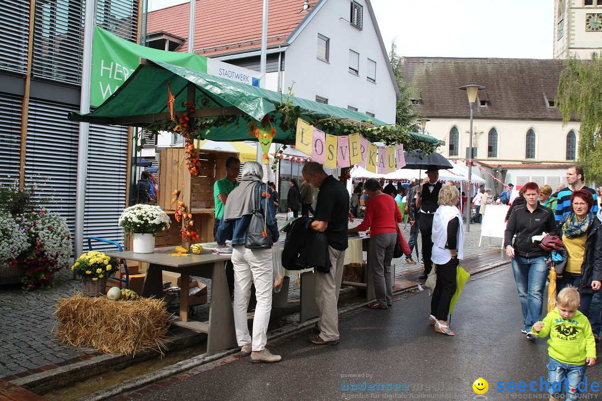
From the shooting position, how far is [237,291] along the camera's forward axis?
5.29 meters

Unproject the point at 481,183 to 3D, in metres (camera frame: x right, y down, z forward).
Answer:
(9.05, -0.85, 26.08)

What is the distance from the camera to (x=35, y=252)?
740 cm

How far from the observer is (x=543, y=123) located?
171ft

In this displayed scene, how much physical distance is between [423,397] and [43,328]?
4.06 m

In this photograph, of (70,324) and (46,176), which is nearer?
(70,324)

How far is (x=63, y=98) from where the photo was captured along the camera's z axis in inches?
350

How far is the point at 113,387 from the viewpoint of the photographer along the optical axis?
4.32 metres

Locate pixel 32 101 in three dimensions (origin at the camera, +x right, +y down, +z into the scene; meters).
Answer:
(-4.41, -1.63, 8.54)

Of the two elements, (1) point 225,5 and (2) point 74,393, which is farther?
(1) point 225,5

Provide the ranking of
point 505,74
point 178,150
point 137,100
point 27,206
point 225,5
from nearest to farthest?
point 137,100, point 27,206, point 178,150, point 225,5, point 505,74

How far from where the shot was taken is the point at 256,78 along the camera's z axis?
1120cm

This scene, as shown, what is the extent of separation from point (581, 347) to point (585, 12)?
6768cm

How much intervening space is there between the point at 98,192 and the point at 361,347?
6097 mm

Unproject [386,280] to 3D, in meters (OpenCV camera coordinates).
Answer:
(1.28, 1.20, 7.78)

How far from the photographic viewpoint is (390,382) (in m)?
4.71

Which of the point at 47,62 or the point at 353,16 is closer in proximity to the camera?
the point at 47,62

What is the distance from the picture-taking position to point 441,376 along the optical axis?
4.88 metres

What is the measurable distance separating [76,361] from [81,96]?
5.22 meters

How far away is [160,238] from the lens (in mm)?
9828

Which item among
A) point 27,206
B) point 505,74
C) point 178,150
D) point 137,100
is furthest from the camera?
point 505,74

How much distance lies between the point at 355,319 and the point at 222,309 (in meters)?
2.27

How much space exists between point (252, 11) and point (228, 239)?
2132 centimetres
